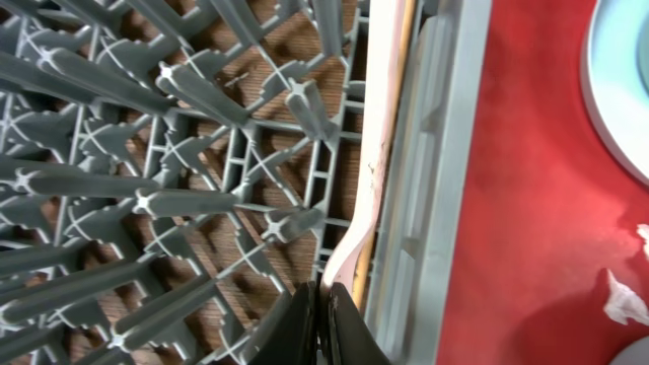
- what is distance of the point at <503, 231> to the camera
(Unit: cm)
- 20 centimeters
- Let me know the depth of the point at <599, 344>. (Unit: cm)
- 19 centimeters
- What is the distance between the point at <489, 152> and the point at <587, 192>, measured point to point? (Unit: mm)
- 62 millimeters
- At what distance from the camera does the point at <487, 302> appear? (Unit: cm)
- 20 centimeters
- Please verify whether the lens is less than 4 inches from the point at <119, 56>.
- No
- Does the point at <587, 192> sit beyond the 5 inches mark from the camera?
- Yes
